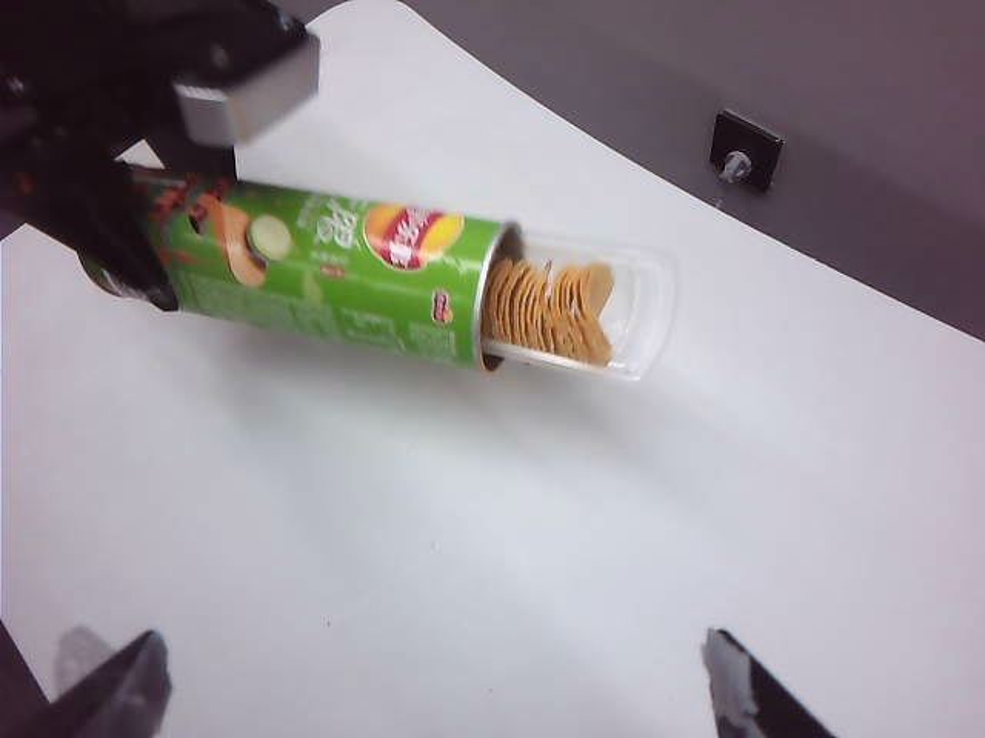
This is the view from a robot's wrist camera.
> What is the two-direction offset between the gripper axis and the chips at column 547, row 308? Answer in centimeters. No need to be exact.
You'd move 2 centimeters right and 4 centimeters down.
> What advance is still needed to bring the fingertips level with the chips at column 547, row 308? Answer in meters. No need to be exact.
Around 0.17 meters forward.
